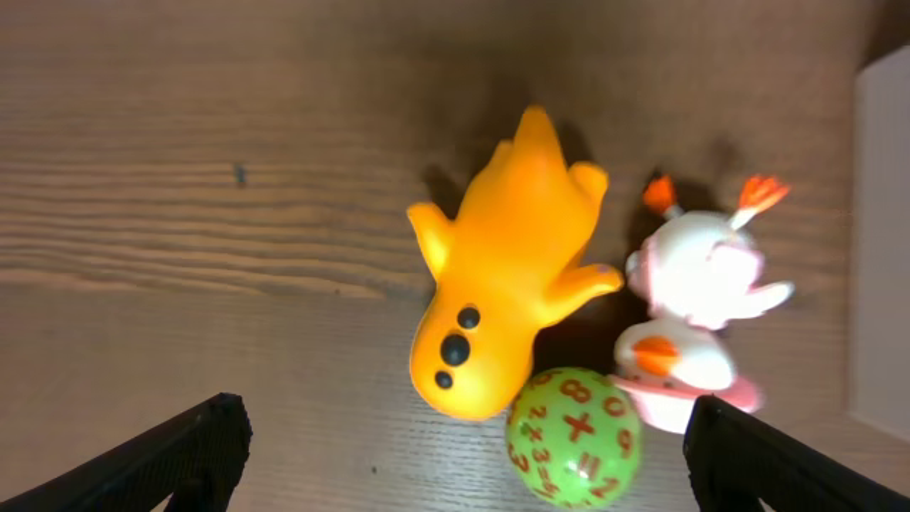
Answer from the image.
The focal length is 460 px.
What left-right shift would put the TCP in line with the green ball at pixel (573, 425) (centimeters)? right by 5.1 centimeters
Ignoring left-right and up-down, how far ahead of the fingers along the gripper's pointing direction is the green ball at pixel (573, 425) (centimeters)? 7.7 centimeters
